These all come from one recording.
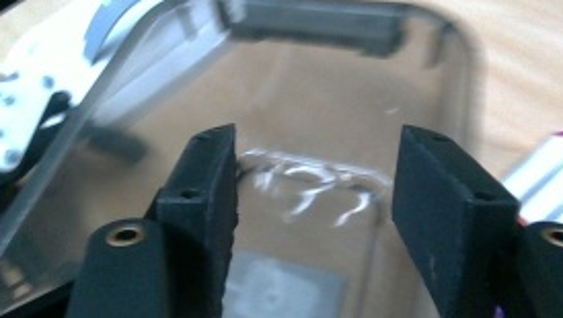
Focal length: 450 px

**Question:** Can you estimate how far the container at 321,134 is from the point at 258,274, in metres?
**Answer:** 0.110 m

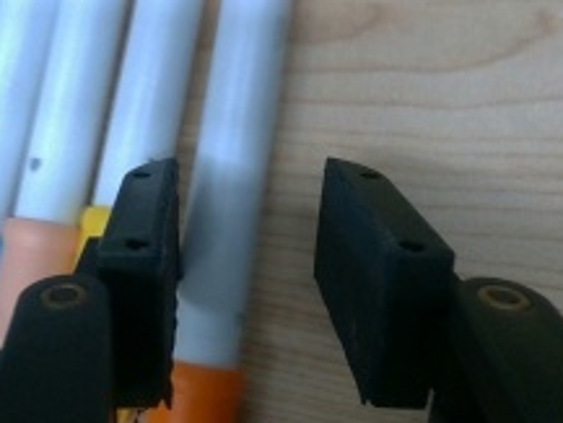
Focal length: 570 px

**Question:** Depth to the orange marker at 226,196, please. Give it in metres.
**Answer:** 0.109 m

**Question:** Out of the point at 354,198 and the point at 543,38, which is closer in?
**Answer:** The point at 354,198

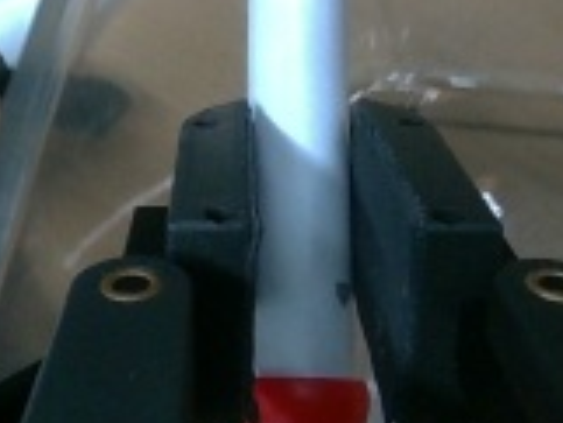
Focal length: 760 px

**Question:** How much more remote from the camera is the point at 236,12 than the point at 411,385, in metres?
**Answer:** 0.188 m

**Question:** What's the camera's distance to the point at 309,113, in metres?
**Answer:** 0.104 m

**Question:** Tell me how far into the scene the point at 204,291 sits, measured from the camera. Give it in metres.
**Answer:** 0.079 m

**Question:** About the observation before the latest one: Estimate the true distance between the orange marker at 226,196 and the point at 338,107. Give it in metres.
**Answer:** 0.033 m

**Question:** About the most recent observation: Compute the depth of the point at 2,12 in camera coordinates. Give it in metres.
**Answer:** 0.288 m

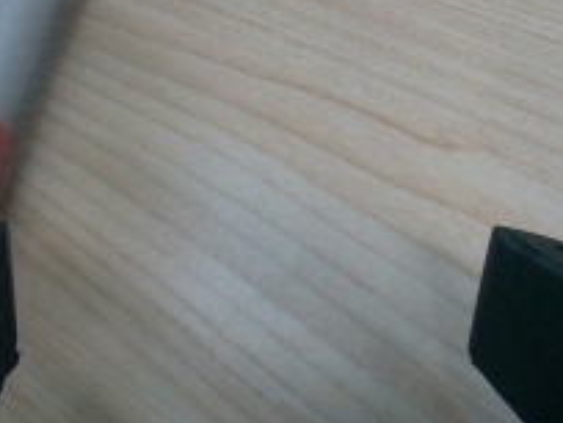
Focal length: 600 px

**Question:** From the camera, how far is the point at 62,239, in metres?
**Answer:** 0.129 m

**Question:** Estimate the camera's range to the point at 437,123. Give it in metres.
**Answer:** 0.152 m

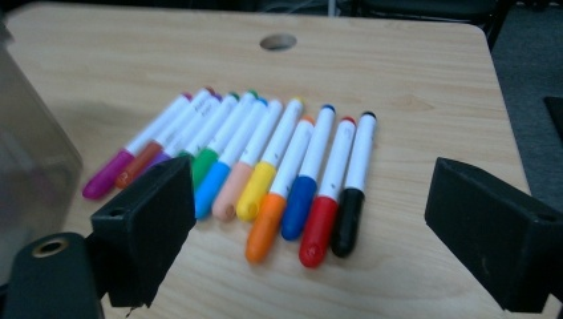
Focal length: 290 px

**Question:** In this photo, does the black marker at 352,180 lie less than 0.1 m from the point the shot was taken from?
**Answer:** No

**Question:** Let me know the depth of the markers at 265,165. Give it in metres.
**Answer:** 0.220 m

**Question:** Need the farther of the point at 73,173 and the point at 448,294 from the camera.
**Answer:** The point at 73,173

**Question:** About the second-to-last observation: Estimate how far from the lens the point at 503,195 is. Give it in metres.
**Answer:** 0.140 m

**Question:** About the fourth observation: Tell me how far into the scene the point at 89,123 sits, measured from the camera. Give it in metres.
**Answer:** 0.149 m

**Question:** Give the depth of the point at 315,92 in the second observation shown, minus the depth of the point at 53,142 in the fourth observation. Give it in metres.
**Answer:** -0.021 m

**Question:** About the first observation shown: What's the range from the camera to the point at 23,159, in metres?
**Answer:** 0.261 m

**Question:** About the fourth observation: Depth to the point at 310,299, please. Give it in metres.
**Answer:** 0.124 m

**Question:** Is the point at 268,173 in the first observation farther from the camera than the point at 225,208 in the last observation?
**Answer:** Yes

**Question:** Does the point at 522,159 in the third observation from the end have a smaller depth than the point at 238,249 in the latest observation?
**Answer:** No

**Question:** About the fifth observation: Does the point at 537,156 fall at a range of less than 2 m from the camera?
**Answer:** Yes

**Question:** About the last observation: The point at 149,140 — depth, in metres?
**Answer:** 0.255 m

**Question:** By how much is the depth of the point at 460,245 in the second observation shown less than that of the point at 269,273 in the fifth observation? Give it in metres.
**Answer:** 0.064 m

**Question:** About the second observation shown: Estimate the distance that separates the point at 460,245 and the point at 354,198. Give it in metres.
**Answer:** 0.042 m

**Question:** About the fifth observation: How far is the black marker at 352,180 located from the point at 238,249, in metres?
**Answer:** 0.092 m

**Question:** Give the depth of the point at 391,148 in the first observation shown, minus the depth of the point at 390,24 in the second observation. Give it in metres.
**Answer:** 0.188 m

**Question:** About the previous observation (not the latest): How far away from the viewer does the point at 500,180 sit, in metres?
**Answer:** 0.143 m

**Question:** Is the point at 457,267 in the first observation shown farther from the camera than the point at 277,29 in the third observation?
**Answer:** No

